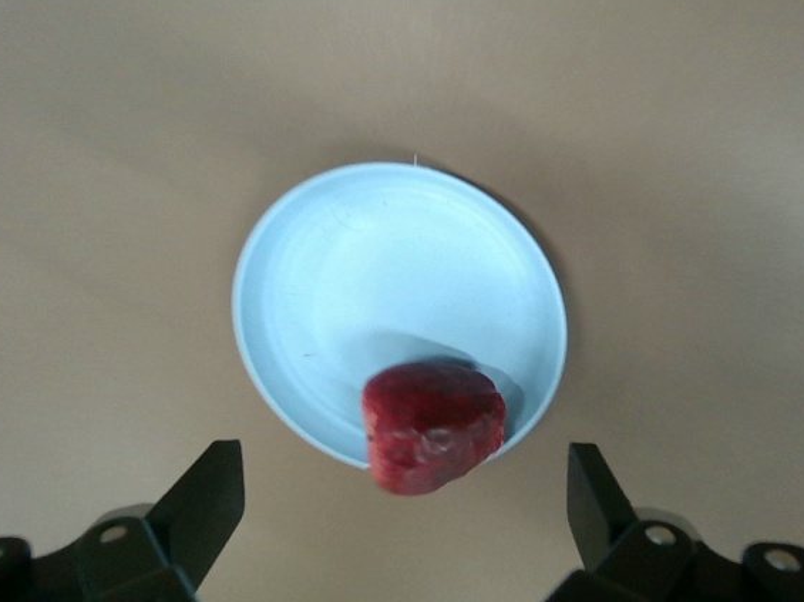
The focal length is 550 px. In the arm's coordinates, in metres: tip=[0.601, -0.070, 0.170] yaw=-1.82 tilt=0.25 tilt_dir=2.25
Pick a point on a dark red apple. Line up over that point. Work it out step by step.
Dark red apple: pixel (433, 416)
Spot straight below the gripper: (465, 291)
Offset right in the image ≈ -0.014 m
Offset up in the image ≈ -0.059 m
Image right, in the arm's axes = (cos(yaw), sin(yaw)) = (cos(-1.82), sin(-1.82)) = (-0.247, -0.969)
Image up, in the arm's axes = (-sin(yaw), cos(yaw)) = (0.969, -0.247)
Move = offset right × image right + offset up × image up = -0.014 × (-0.247, -0.969) + (-0.059) × (0.969, -0.247) = (-0.054, 0.028) m
Goal = tip + move = (0.601, -0.070) + (-0.054, 0.028) = (0.547, -0.042) m
Distance to move = √((-0.054)² + 0.028²) = 0.061 m
Lined up before the move (within 0.02 m)? 0.061 ≥ 0.02, so no
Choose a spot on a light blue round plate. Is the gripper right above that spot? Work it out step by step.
Light blue round plate: pixel (380, 266)
Spot straight below the gripper: (465, 291)
Offset right in the image ≈ -0.051 m
Offset up in the image ≈ 0.013 m
Image right, in the arm's axes = (cos(yaw), sin(yaw)) = (cos(-1.82), sin(-1.82)) = (-0.247, -0.969)
Image up, in the arm's axes = (-sin(yaw), cos(yaw)) = (0.969, -0.247)
Move = offset right × image right + offset up × image up = -0.051 × (-0.247, -0.969) + 0.013 × (0.969, -0.247) = (0.025, 0.046) m
Goal = tip + move = (0.601, -0.070) + (0.025, 0.046) = (0.626, -0.024) m
Distance to move = √(0.025² + 0.046²) = 0.052 m
Lined up (within 0.02 m)? 0.052 ≥ 0.02, so no
